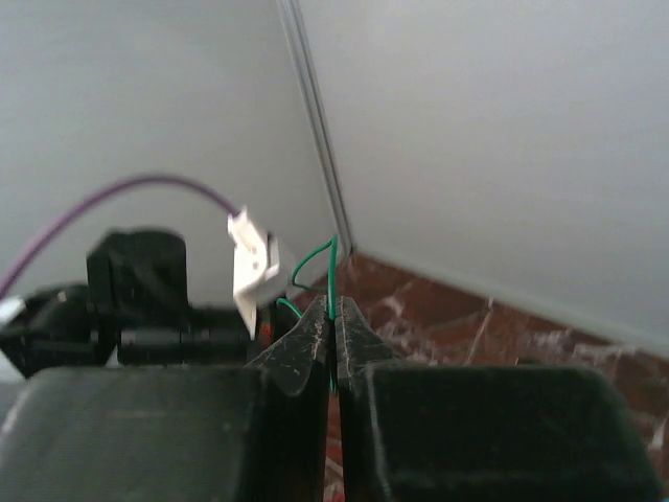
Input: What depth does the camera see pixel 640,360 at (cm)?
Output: Pixel 640,360 sits about 65.5 centimetres away.
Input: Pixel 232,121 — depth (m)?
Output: Approximately 0.857 metres.
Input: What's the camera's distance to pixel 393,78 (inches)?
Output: 30.8 inches.
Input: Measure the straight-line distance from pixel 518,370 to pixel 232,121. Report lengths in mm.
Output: Close to 902 millimetres.
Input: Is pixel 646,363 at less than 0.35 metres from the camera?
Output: no
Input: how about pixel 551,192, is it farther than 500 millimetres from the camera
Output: yes
